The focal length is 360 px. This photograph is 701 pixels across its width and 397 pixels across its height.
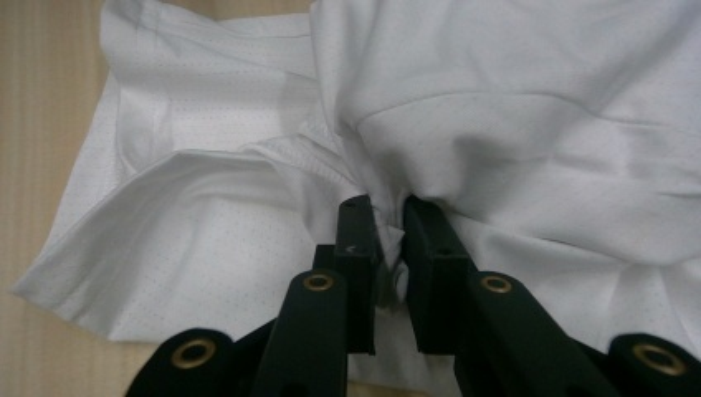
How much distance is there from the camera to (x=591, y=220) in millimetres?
108

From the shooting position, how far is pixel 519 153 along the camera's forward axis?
115mm

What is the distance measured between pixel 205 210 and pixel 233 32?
0.092m

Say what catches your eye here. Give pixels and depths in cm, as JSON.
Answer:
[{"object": "white cloth", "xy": [511, 100], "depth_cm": 11.4}]

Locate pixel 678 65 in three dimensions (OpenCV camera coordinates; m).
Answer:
(0.136, -0.055, 0.148)

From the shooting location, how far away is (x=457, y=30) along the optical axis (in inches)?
5.55

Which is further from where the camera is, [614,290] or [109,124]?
[109,124]

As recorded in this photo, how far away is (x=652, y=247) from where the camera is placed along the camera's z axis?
0.103 m

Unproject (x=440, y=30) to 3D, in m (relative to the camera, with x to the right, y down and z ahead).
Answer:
(0.036, -0.066, 0.141)

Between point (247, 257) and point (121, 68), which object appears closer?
point (247, 257)

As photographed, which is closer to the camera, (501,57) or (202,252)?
(202,252)

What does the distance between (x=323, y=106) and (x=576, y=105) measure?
0.093m

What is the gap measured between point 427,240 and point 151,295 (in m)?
0.075

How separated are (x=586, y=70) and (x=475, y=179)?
2.75 inches

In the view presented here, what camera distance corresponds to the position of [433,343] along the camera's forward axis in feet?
0.257

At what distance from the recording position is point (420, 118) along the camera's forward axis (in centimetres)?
10.4

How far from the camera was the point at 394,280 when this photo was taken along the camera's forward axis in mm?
94

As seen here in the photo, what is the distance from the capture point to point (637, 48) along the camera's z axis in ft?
0.480
